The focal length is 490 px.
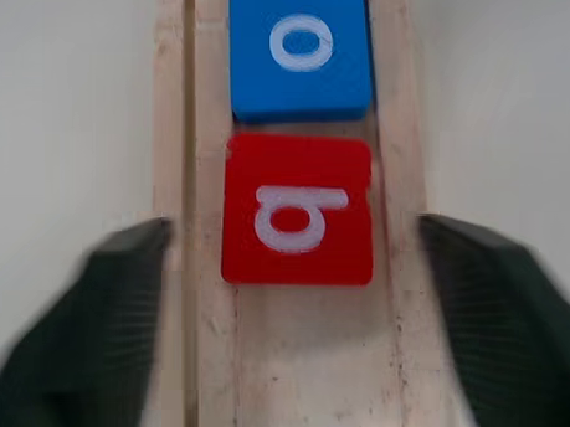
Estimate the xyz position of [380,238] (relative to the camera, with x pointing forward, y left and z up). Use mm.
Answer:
(104, -20, -5)

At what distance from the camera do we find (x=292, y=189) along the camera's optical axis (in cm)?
9.7

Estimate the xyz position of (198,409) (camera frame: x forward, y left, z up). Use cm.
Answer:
(9.7, 1.7, -3.8)

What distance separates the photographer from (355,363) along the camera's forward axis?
10.2cm

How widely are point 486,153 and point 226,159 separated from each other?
6.2cm

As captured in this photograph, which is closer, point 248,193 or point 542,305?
point 542,305

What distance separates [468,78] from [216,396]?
0.303ft

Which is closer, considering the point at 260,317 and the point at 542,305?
the point at 542,305

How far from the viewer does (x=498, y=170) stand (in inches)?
4.54

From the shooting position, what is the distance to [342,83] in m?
0.101

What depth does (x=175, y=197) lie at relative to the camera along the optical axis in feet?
0.343

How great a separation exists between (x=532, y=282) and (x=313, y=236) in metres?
0.039

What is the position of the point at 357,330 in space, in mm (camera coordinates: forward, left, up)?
(102, -15, -24)

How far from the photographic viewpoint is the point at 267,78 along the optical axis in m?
0.104

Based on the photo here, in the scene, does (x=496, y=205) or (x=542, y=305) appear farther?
(x=496, y=205)

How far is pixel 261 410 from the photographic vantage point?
10.1 cm

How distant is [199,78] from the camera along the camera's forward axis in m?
0.108

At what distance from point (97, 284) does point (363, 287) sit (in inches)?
2.04

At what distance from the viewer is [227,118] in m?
0.107

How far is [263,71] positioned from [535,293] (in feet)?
0.221

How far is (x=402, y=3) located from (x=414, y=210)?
0.162ft
